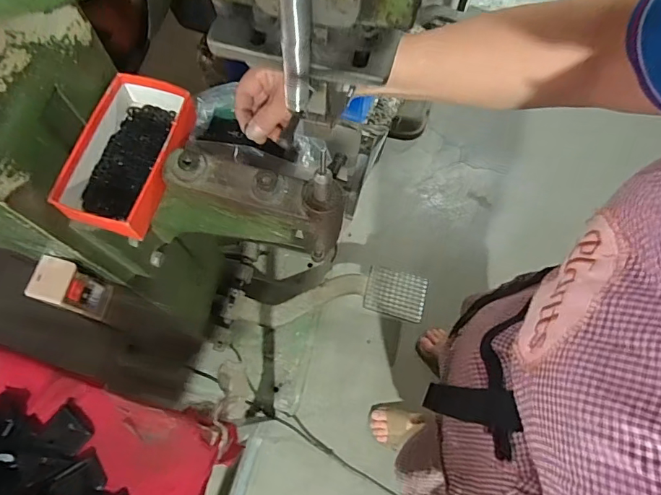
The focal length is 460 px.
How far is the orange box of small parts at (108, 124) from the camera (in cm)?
47.4
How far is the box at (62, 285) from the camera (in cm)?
57.2
